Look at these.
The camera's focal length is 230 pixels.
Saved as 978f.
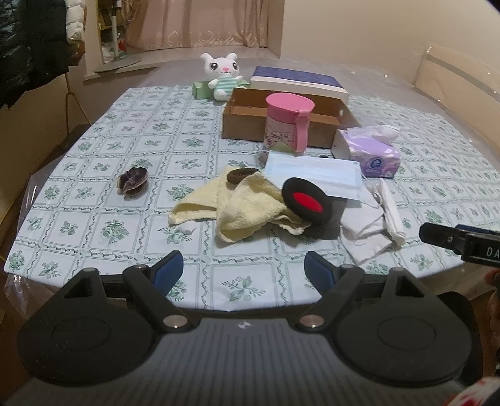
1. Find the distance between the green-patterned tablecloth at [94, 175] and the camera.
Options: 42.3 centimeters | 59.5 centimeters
42.3 centimeters
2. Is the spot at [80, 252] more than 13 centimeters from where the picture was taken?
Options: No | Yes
Yes
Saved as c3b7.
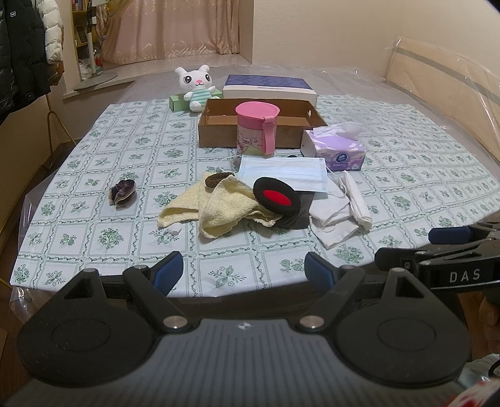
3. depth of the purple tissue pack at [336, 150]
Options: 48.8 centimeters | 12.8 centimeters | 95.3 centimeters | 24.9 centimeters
48.8 centimeters
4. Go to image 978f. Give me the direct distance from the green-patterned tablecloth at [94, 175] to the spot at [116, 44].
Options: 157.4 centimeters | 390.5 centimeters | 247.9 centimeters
157.4 centimeters
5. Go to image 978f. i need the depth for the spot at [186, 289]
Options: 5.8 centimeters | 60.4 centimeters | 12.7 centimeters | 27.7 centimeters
27.7 centimeters
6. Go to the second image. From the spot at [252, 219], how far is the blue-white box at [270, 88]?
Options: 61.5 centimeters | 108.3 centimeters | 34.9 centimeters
61.5 centimeters
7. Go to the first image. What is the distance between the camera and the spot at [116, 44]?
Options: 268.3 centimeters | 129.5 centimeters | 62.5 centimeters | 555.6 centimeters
129.5 centimeters
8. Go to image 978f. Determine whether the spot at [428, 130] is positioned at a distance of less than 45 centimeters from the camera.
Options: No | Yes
No
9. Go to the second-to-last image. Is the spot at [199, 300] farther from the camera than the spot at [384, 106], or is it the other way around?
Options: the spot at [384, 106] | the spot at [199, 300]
the spot at [384, 106]
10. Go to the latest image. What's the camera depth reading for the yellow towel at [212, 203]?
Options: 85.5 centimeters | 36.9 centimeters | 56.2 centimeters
36.9 centimeters
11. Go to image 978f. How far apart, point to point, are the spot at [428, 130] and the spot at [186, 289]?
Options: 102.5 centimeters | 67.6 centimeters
102.5 centimeters
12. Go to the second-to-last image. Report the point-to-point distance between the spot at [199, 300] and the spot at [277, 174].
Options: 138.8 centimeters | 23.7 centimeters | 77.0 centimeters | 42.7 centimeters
23.7 centimeters
